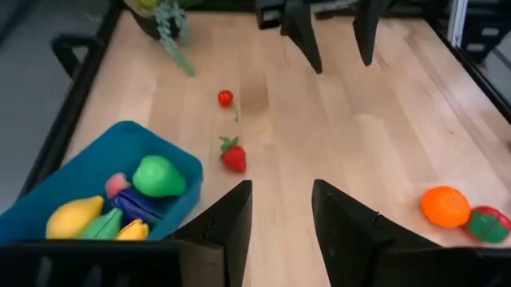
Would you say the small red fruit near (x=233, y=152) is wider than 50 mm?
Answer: nope
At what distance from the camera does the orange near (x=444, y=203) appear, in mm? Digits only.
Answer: 310
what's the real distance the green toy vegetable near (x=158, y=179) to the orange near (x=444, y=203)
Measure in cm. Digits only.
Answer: 33.9
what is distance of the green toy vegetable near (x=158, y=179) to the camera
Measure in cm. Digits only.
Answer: 28.8
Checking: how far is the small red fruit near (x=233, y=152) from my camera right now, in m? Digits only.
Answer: 0.336
